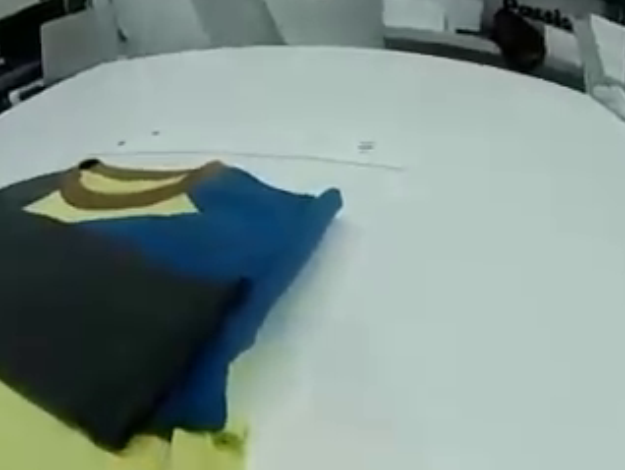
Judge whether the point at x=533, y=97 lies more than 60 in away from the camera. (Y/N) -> N
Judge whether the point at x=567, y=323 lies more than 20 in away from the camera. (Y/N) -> N
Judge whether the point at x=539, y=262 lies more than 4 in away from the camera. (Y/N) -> Y
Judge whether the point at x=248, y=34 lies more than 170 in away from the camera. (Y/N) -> N
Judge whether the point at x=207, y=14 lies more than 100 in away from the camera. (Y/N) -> N
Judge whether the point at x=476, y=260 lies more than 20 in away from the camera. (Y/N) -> N
